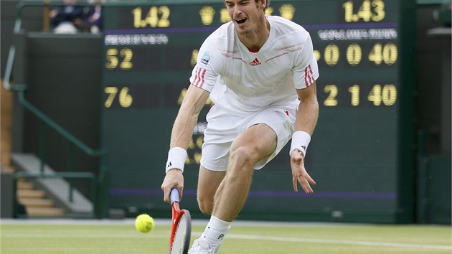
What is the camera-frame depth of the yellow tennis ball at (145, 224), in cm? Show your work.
Opposite edges: (134, 224), (154, 224)
Physical size across the view ≈ 13.0 cm
Size in pixels = 154 − 134 = 20 px
Focal length ≈ 1830 px
Distance from the camera = focal length × physical size ÷ size in pixels = 1830 × 13.0 ÷ 20 = 1189.5 cm
